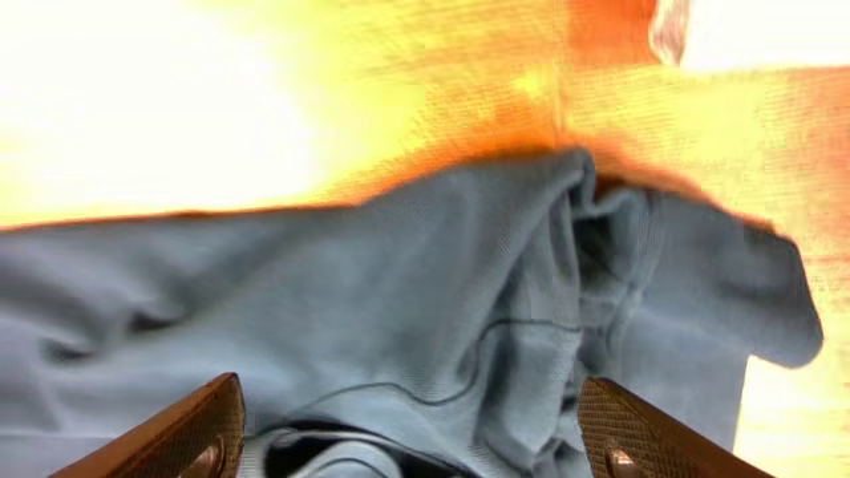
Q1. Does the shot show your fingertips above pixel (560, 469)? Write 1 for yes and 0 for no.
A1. 1.

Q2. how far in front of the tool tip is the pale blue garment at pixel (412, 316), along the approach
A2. 99 mm or so.

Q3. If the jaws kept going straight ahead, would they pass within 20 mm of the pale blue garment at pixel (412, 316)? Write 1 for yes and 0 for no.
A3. 0

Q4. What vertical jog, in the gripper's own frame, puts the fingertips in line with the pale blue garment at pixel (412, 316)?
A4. The gripper should go 48 mm down.

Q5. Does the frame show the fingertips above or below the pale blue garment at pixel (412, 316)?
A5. In the frame, the fingertips are below the pale blue garment at pixel (412, 316).

